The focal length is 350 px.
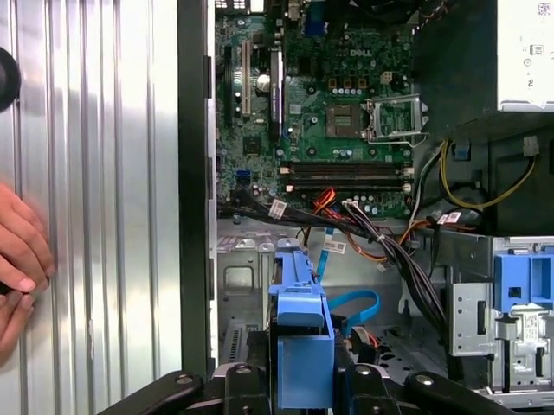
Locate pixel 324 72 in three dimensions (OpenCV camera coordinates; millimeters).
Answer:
(59, -168, 413)

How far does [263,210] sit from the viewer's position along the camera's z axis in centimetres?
34.8

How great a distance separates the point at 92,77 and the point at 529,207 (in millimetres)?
524

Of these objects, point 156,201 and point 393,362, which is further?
point 156,201

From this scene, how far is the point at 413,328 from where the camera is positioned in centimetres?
42.8

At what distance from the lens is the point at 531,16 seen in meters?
0.29

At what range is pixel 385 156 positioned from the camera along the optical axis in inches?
16.56

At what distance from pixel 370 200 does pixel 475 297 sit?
6.56 inches

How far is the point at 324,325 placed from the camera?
13.2 cm

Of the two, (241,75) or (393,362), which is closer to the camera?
(393,362)

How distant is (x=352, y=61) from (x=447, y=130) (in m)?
0.14

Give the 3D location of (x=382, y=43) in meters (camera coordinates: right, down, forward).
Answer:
(0.131, -0.205, 0.417)

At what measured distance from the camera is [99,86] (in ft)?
1.35

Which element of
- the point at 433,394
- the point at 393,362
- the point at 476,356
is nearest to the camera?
the point at 433,394

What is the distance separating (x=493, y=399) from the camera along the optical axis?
277 millimetres

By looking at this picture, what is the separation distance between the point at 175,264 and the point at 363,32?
1.196 feet

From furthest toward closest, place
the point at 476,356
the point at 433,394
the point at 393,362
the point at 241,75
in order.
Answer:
the point at 241,75
the point at 393,362
the point at 476,356
the point at 433,394

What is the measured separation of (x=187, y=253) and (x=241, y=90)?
22.9 cm

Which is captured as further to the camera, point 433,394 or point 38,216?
point 38,216

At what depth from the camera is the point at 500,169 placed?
1.369 ft

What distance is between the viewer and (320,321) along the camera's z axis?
0.412 ft

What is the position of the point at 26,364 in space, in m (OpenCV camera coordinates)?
(-0.303, 0.187, 0.414)

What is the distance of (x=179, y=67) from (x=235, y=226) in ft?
0.69
